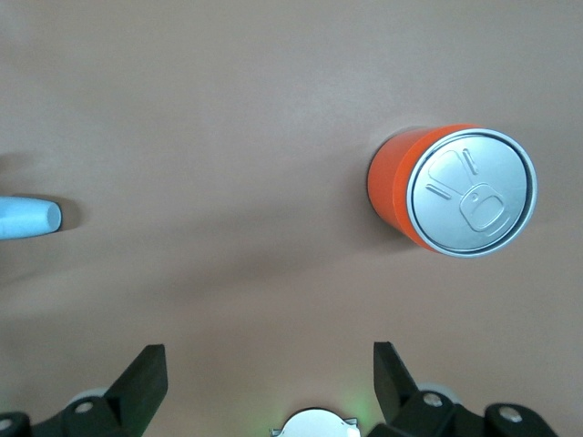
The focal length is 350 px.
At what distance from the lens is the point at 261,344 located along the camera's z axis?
2.322 feet

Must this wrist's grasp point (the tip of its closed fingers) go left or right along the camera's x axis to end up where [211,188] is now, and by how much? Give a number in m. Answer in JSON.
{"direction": "left", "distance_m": 0.139}

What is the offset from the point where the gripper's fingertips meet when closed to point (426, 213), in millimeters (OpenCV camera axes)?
(180, -68, 285)

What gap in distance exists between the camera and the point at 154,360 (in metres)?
0.145

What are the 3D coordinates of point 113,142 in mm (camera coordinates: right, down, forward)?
(-324, -139, 628)

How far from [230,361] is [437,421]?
0.685m

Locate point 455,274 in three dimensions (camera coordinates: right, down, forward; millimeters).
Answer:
(311, 105, 674)

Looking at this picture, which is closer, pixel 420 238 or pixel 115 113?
pixel 420 238

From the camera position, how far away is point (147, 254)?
67.1 centimetres

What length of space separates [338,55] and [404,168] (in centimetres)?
26.2

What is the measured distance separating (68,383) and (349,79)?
82.3cm

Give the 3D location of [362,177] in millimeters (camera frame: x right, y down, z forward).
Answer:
(123, -78, 638)

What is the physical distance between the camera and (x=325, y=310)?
0.692m

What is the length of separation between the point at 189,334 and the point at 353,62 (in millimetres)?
597

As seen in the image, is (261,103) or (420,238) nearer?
(420,238)

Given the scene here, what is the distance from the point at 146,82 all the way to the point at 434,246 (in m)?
0.537

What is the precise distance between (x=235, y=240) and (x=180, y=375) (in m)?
0.314

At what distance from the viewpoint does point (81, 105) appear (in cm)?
61.5

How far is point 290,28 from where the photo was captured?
587 millimetres

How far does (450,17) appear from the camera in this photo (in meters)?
0.582

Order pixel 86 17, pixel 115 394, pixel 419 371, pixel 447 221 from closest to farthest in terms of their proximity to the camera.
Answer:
1. pixel 115 394
2. pixel 447 221
3. pixel 86 17
4. pixel 419 371

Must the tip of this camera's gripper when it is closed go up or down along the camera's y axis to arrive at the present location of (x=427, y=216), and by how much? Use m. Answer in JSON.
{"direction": "up", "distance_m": 0.064}

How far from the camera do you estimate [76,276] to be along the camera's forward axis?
68.1 centimetres

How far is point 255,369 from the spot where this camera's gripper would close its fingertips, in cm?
61.1

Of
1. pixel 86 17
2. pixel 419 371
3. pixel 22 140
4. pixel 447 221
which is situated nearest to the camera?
pixel 447 221

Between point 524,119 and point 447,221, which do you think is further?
point 524,119

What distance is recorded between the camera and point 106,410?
0.105 meters
